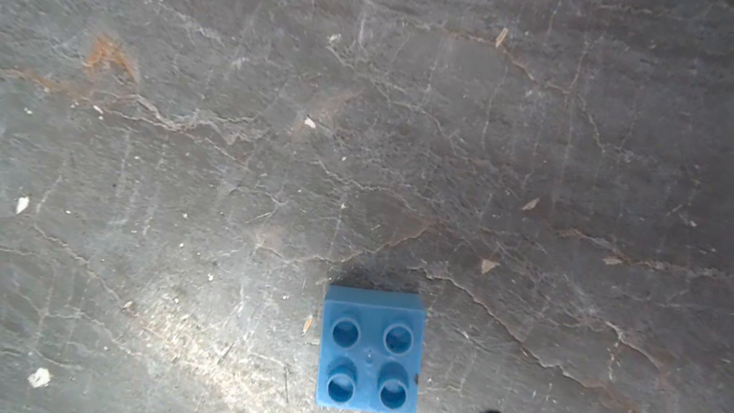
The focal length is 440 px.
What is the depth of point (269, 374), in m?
0.158
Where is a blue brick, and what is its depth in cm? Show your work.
Location: (372, 323)
Edges: (320, 345), (421, 356)
Size in pixels = √((421 − 320)² + (356 − 345)²) = 102 px
Real size ≈ 3.1 cm
Distance = focal length × real size ÷ size in pixels = 440 × 3.1 ÷ 102 = 13.4 cm
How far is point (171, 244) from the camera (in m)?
0.157
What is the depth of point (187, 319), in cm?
15.8
